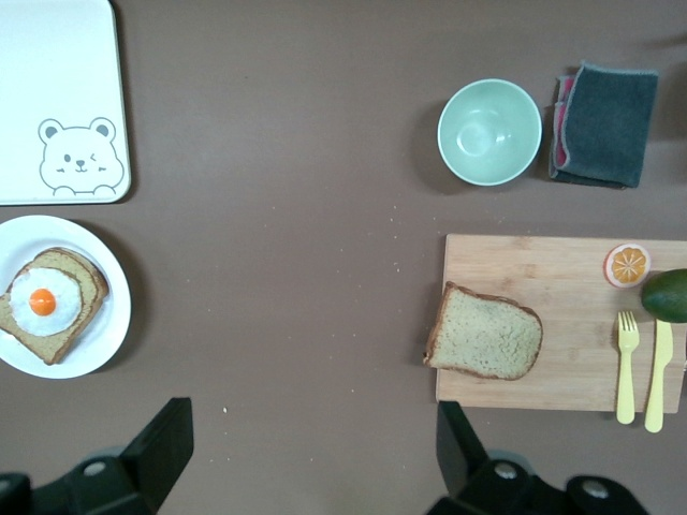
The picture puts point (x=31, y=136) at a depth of 0.552 metres.
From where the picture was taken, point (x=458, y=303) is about 0.536 metres away.
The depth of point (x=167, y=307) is 0.584 metres.
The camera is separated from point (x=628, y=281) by 0.539 metres.
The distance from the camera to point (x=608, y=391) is 0.567 metres.
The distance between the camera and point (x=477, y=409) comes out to 0.589 metres.
